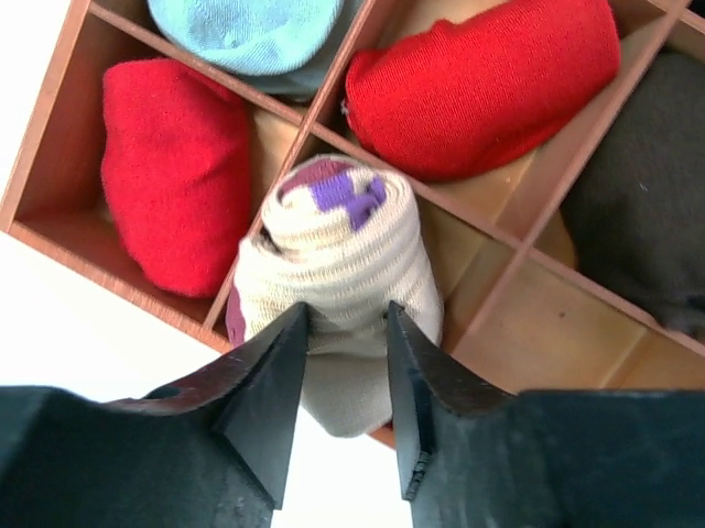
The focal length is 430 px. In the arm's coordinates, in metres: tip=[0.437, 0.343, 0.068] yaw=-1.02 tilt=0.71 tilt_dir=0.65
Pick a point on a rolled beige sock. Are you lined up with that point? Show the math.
Rolled beige sock: pixel (342, 248)
Where the gripper would land if lowered straight down: (346, 315)
Offset right in the image ≈ 0.001 m
Offset up in the image ≈ 0.027 m
Image right, in the arm's axes = (cos(yaw), sin(yaw)) = (cos(-1.02), sin(-1.02)) = (0.523, -0.852)
Image up, in the arm's axes = (-sin(yaw), cos(yaw)) = (0.852, 0.523)
Move = offset right × image right + offset up × image up = 0.001 × (0.523, -0.852) + 0.027 × (0.852, 0.523) = (0.024, 0.013) m
Goal = tip + move = (0.437, 0.343) + (0.024, 0.013) = (0.461, 0.356) m
Distance to move = √(0.024² + 0.013²) = 0.027 m
Lined up (within 0.02 m)? 0.027 ≥ 0.02, so no
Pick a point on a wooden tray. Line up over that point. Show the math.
Wooden tray: pixel (99, 264)
Where the gripper would land if lowered straight down: (346, 315)
Offset right in the image ≈ -0.094 m
Offset up in the image ≈ 0.017 m
Image right, in the arm's axes = (cos(yaw), sin(yaw)) = (cos(-1.02), sin(-1.02)) = (0.523, -0.852)
Image up, in the arm's axes = (-sin(yaw), cos(yaw)) = (0.852, 0.523)
Move = offset right × image right + offset up × image up = -0.094 × (0.523, -0.852) + 0.017 × (0.852, 0.523) = (-0.035, 0.089) m
Goal = tip + move = (0.437, 0.343) + (-0.035, 0.089) = (0.402, 0.432) m
Distance to move = √((-0.035)² + 0.089²) = 0.096 m
Lined up to begin with (within 0.02 m)? 0.096 ≥ 0.02, so no
